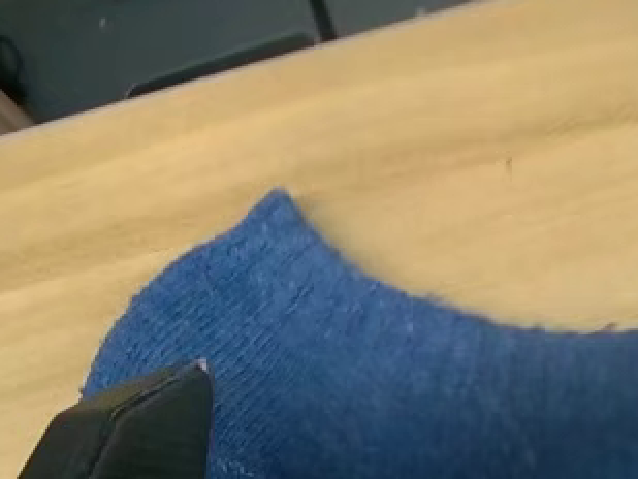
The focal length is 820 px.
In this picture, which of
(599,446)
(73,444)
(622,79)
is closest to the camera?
(73,444)

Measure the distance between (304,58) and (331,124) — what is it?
0.061 ft

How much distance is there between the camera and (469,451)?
0.369ft

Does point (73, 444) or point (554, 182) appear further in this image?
point (554, 182)

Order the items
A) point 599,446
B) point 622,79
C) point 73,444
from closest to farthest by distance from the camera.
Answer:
1. point 73,444
2. point 599,446
3. point 622,79

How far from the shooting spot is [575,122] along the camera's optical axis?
14.6 centimetres

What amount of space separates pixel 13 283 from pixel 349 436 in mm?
76

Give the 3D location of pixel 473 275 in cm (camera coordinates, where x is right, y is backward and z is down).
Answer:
(2.6, -13.2, 0.6)

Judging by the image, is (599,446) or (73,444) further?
(599,446)

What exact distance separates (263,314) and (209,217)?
0.026 m

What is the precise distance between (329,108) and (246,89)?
0.019m

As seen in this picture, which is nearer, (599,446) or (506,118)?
(599,446)

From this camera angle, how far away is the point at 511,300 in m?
0.127

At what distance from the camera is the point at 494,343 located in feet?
0.404

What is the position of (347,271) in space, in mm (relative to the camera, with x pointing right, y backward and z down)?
(5, -141, 6)

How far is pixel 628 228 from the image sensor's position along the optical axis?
0.131 m

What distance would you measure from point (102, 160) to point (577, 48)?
3.78 inches

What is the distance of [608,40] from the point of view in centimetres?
15.5

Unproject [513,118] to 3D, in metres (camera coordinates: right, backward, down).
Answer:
(0.036, -0.150, -0.022)

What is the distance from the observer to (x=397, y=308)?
0.134 meters

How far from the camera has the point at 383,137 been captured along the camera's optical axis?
15.5 centimetres

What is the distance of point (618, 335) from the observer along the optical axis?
0.394 ft

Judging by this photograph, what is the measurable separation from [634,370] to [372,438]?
1.56 inches
